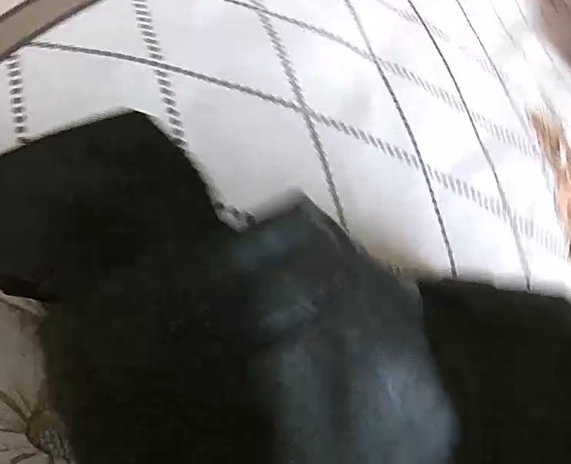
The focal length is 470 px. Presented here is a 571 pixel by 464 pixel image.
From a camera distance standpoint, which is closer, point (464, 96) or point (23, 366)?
point (23, 366)

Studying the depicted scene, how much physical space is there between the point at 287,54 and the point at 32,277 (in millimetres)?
153

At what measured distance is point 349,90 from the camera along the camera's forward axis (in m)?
0.22

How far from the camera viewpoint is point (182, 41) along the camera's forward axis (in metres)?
0.19

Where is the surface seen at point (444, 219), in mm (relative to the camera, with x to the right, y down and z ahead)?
(75, -9, 215)

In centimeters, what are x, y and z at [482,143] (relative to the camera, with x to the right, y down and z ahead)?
(11.3, -5.5, 25.0)

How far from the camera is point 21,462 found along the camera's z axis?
11.4 cm

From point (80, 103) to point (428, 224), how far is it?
15.3 centimetres

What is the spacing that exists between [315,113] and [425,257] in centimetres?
7.7

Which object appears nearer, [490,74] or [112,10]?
[112,10]

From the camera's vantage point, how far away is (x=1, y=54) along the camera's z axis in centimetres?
16.2

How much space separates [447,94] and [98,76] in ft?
0.60

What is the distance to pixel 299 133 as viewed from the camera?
19.7 cm

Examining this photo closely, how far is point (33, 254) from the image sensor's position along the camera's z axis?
0.12m

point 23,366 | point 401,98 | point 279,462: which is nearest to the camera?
point 279,462

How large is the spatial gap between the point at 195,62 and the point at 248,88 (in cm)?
2.5

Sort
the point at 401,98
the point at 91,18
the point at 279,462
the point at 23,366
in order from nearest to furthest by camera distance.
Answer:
1. the point at 279,462
2. the point at 23,366
3. the point at 91,18
4. the point at 401,98

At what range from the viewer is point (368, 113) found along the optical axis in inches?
8.61

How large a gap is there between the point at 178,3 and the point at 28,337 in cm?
16.4

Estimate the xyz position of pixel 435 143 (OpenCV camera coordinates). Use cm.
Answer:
(7.8, -4.8, 23.1)

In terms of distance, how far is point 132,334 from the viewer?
0.11m

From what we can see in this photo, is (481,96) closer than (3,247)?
No

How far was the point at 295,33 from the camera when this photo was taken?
0.727ft
